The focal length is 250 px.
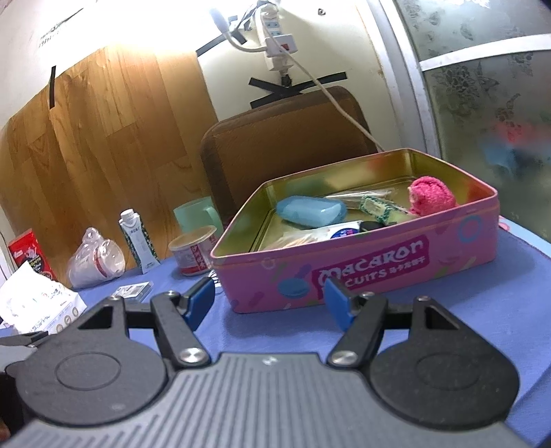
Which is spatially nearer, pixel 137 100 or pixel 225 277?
pixel 225 277

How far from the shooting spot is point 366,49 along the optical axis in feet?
1.569

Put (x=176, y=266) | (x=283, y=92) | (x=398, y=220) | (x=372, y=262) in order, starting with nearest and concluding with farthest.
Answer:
(x=372, y=262), (x=398, y=220), (x=176, y=266), (x=283, y=92)

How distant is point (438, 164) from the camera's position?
0.305m

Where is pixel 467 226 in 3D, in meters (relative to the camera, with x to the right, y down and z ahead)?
(0.174, 0.004, 0.174)

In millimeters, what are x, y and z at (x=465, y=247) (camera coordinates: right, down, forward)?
(180, 24, 181)

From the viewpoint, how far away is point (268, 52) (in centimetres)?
41.4

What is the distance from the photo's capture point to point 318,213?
0.362m

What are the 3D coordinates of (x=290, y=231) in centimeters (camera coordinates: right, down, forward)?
(3.7, 1.5, 41.0)

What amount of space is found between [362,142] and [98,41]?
68.5cm

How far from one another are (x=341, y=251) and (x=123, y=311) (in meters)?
0.169

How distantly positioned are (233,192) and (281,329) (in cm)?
35.4

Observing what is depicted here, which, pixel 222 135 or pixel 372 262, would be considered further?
pixel 222 135

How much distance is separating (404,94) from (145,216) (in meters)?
0.670

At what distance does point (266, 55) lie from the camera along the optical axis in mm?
423

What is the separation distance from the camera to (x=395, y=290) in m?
0.211

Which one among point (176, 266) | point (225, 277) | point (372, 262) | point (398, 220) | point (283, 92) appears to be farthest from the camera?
point (283, 92)

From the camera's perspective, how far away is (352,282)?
0.707ft

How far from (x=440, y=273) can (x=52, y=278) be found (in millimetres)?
773

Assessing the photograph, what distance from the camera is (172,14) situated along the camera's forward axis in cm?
41.5

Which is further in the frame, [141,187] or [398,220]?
[141,187]

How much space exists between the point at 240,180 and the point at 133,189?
0.842 feet

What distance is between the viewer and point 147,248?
47.7 centimetres
